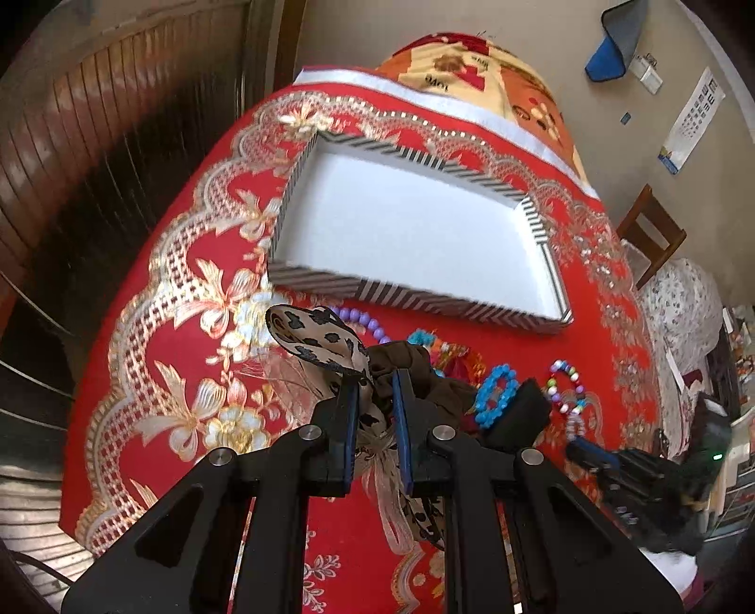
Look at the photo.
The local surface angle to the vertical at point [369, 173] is 88°.
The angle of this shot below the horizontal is 58°.
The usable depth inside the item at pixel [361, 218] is 3.7 cm.
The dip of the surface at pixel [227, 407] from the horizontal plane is 0°.
